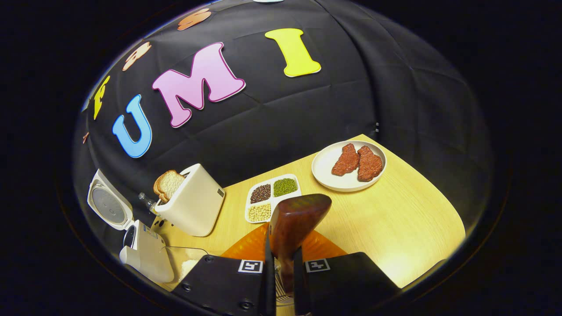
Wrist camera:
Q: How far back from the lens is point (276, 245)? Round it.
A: 8 cm
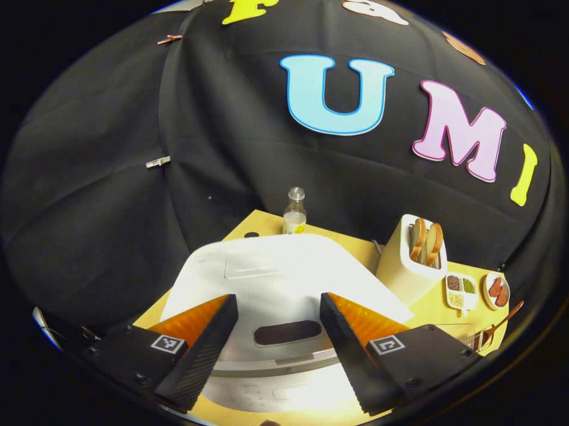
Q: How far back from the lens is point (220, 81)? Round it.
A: 47 cm
